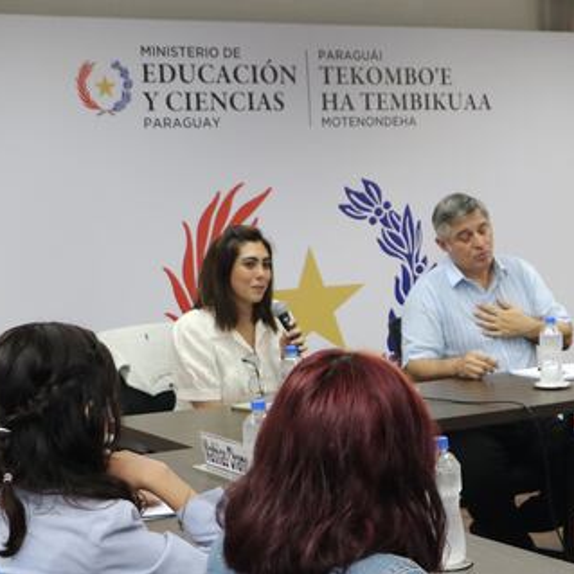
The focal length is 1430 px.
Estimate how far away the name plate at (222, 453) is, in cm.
311.5
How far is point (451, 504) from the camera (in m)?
2.385
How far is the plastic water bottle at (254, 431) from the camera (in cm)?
305.5
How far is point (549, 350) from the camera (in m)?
4.230
